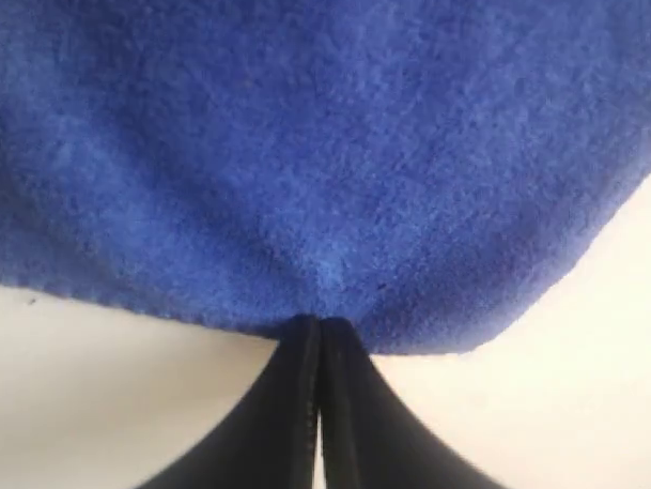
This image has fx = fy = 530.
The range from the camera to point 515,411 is 17 centimetres.
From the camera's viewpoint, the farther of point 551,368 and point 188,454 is point 551,368.
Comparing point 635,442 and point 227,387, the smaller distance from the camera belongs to point 227,387.
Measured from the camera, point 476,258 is 12 centimetres away.
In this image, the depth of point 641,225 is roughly 13 centimetres.
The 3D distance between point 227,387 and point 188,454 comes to 7 centimetres.
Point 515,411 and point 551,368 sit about 2 centimetres from each other.
